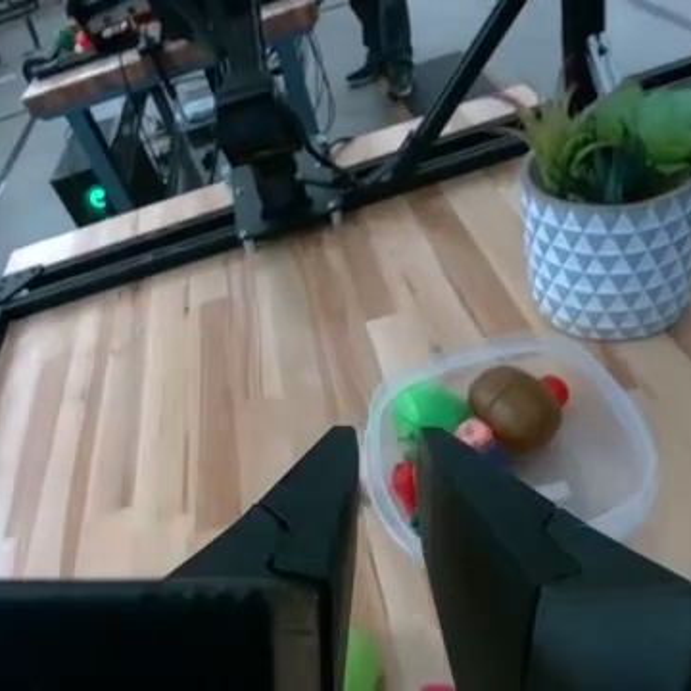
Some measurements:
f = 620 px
Which horizontal direction in the camera image points from the red strawberry @ (551, 382) toward the green ball @ (427, 405): left or right?
left

In the camera's view, should the gripper head right or left to get from the red strawberry @ (551, 382) to the green ball @ (427, 405)?
left

